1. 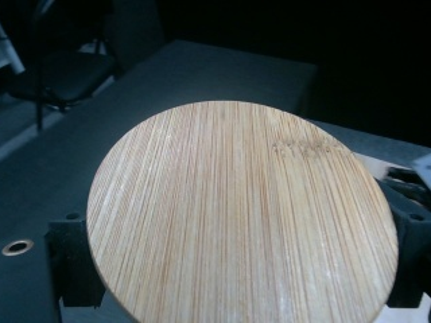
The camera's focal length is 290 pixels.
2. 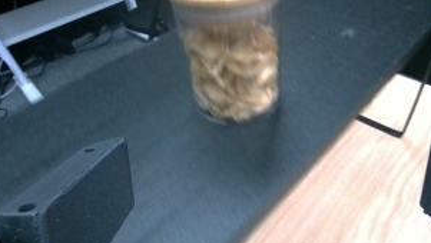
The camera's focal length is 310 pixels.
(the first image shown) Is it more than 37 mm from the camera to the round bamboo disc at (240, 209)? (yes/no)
yes
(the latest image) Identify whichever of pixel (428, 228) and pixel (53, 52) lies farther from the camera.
pixel (53, 52)
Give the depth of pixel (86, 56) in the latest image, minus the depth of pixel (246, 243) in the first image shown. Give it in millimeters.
2045 mm
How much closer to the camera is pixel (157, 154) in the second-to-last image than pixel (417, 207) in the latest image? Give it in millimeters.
283 mm
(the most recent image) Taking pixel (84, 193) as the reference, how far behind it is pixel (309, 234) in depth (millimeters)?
approx. 288 mm
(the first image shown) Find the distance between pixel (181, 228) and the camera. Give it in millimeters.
approx. 66 mm
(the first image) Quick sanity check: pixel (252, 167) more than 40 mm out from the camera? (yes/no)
yes
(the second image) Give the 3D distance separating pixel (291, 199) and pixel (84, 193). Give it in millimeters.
approx. 364 mm
